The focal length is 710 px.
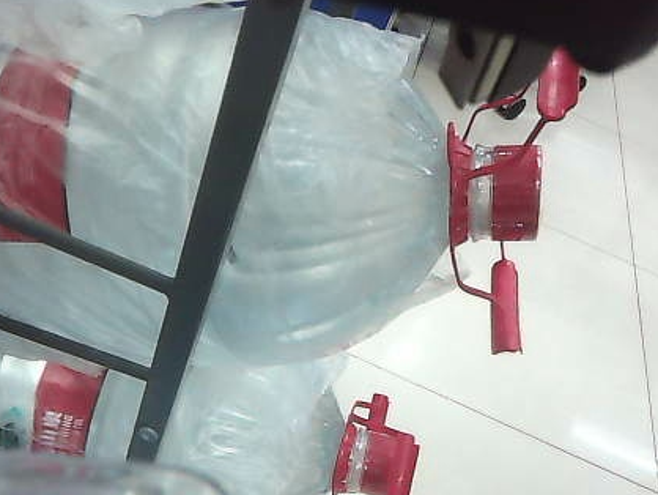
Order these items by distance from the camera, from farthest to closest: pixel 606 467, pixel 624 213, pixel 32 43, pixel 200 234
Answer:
pixel 624 213 → pixel 606 467 → pixel 32 43 → pixel 200 234

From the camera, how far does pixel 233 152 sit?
307mm

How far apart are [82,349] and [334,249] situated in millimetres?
197

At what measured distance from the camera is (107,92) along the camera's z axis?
44.0 cm

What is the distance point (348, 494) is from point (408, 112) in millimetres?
417

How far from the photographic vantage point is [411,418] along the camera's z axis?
3.539ft

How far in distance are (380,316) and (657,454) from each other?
931mm

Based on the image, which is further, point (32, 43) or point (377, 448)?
point (377, 448)

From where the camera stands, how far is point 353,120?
427 millimetres

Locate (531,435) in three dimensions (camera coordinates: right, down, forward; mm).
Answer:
(320, 298, 1131)

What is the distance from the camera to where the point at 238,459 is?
24.14 inches

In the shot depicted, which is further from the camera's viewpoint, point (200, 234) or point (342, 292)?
point (342, 292)

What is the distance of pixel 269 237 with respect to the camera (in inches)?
16.31

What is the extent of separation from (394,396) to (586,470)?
0.32m

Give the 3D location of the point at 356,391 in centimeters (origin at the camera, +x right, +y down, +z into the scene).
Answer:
(4.2, 22.0, 108.1)

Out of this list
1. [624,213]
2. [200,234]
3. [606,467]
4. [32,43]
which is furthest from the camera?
[624,213]

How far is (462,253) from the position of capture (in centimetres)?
48.4

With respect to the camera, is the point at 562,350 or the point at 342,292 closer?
the point at 342,292

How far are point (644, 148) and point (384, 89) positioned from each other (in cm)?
176.4

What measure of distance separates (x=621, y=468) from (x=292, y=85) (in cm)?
98.1

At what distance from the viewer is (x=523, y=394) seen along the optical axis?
1.19m

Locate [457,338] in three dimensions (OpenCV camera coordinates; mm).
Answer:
(221, 157, 1236)

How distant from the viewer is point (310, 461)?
0.66m
